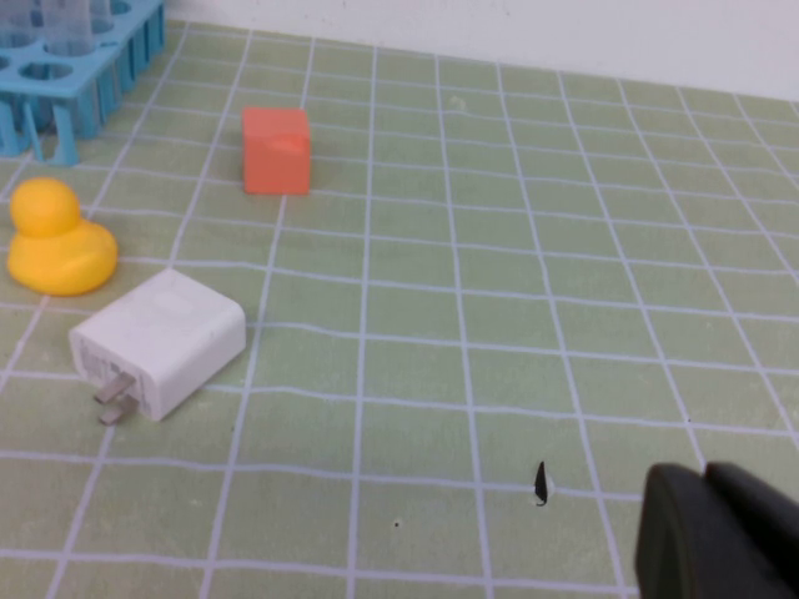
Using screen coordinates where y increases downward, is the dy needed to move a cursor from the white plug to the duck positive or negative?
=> Negative
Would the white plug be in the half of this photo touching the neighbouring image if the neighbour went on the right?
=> No
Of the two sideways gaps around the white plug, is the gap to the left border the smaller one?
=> Yes
